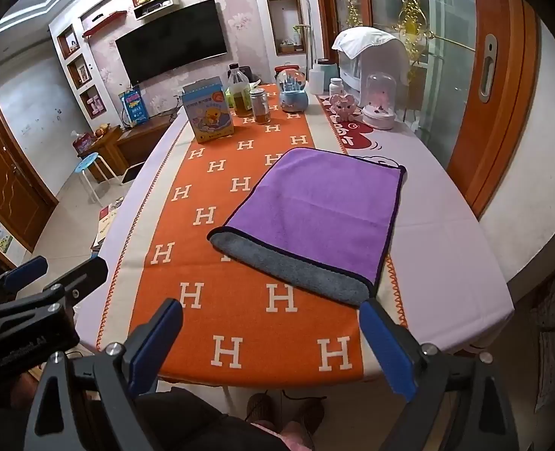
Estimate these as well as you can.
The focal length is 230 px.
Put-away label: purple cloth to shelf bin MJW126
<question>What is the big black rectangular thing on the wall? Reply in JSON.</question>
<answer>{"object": "television"}</answer>
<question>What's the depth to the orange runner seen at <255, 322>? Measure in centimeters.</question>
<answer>Approx. 30.4 centimeters.</answer>
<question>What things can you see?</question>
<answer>I can see a table with an orange runner, a purple cloth with a grey edge, a box, some bottles and jars, a television, a stool and two black gripper arms.</answer>
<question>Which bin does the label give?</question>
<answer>The label gives bin MJW126.</answer>
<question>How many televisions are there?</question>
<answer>There is one television.</answer>
